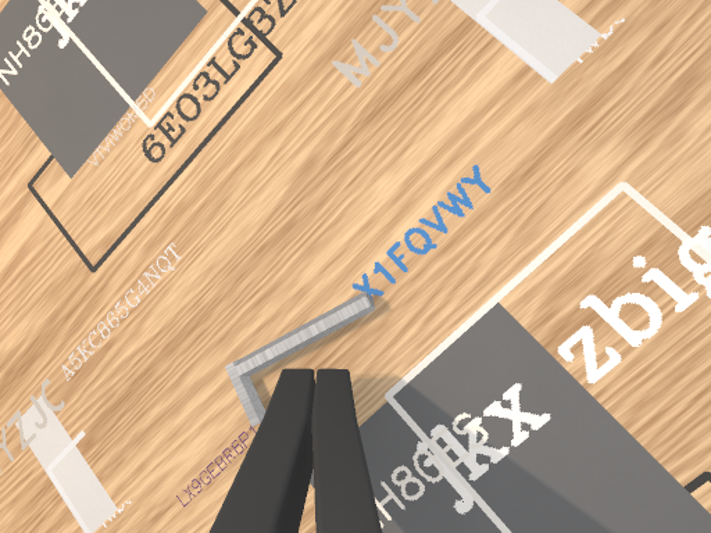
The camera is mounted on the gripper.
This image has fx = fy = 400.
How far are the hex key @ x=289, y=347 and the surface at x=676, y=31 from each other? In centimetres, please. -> 13.4
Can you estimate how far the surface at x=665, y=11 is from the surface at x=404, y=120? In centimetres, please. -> 7.1
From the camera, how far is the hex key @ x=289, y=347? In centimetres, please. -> 12.0
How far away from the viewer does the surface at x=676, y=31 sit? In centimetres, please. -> 10.2
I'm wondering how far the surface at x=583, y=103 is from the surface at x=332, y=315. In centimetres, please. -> 9.0
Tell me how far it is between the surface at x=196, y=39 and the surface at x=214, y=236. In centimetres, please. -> 6.9
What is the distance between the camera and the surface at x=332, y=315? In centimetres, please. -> 11.7
